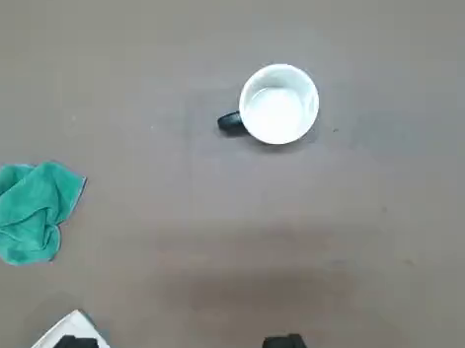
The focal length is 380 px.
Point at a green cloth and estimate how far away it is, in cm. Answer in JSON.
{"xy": [17, 213], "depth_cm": 54.2}
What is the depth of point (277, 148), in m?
0.554
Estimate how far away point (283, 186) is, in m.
0.562
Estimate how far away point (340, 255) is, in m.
0.571
